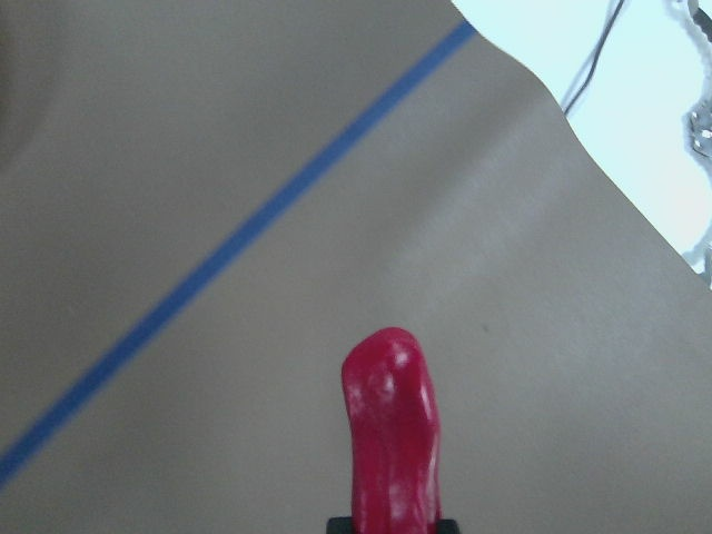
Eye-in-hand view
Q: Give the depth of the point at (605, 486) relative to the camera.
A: From where the picture was taken, the point at (605, 486) is about 28.2 centimeters away.
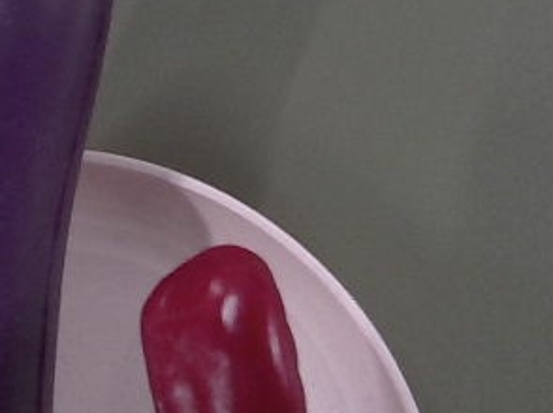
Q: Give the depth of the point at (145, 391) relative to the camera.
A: From where the picture was taken, the point at (145, 391) is about 24.6 centimeters away.
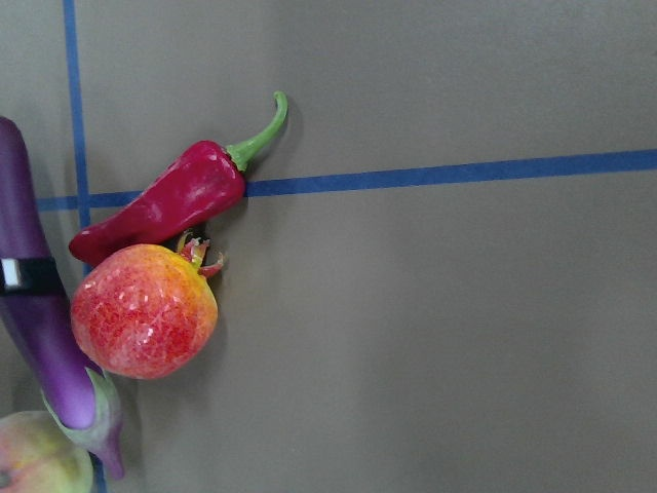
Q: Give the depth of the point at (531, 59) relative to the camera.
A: From where the picture was taken, the point at (531, 59) is about 25.2 centimeters away.
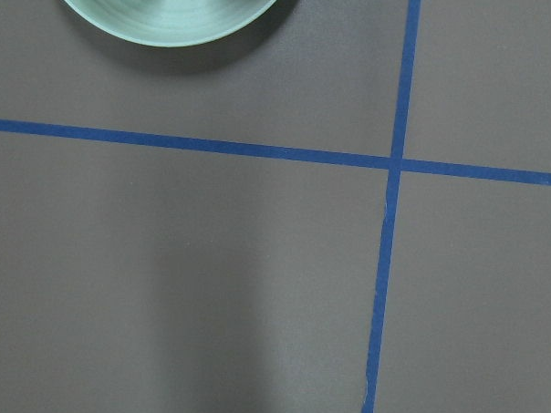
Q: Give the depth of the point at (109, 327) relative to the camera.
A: From where the picture was taken, the point at (109, 327) is about 36.9 centimeters away.
